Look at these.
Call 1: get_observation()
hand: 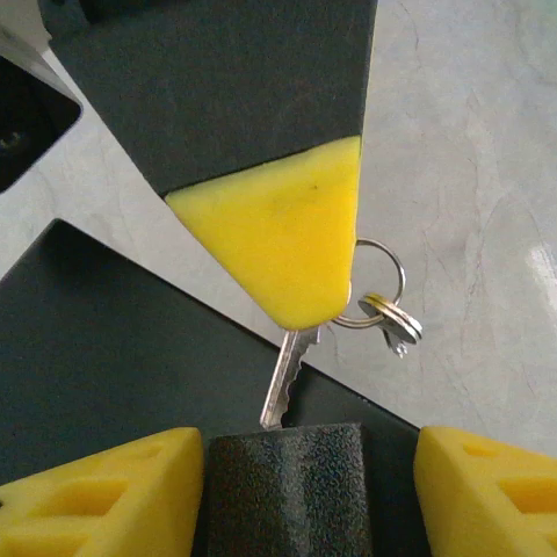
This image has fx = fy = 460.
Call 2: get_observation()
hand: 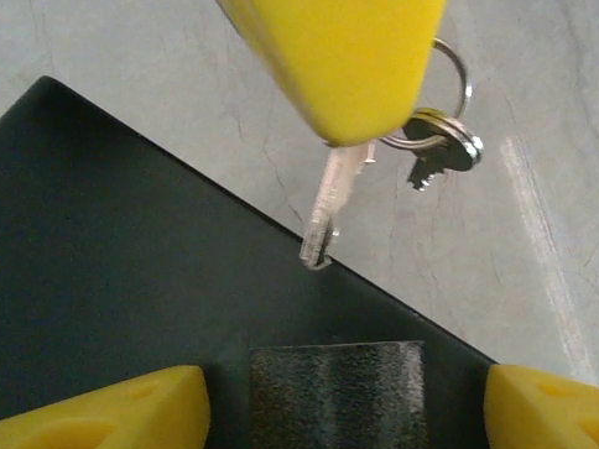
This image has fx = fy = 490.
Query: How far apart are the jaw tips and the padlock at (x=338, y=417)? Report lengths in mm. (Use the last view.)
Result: 7 millimeters
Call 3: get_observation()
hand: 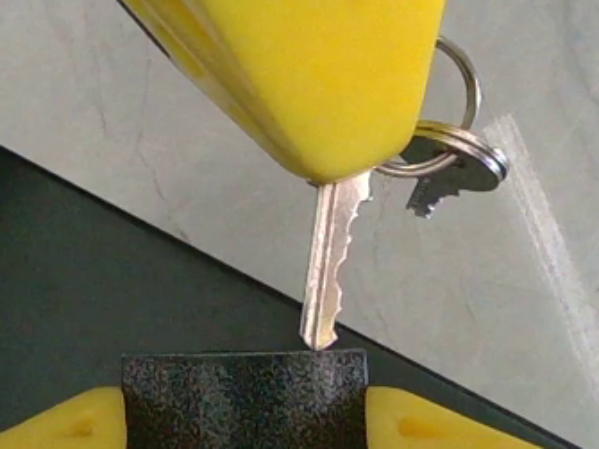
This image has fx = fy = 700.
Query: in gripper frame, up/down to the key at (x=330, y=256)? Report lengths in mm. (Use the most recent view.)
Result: Up 18 millimeters
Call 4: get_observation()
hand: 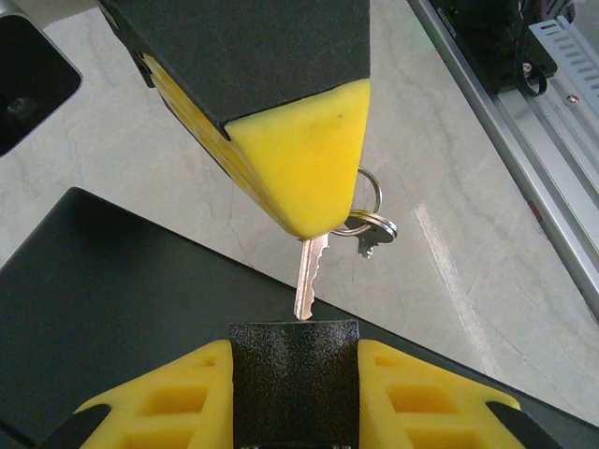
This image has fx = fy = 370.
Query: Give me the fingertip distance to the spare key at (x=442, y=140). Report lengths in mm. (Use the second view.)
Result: 51 millimeters
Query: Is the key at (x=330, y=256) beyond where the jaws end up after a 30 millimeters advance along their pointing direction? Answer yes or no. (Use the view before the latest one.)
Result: No
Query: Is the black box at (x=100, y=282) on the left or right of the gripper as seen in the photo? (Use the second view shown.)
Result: Left
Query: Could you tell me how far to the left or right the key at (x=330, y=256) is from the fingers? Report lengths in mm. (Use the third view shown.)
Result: Right 11 millimeters
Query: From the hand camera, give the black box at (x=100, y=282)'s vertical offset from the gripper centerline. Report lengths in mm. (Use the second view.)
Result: Up 13 millimeters
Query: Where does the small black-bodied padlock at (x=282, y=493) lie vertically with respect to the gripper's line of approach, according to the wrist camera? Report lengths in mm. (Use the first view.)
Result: Down 2 millimeters
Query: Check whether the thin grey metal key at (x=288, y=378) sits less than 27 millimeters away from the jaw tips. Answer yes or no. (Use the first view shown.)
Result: Yes
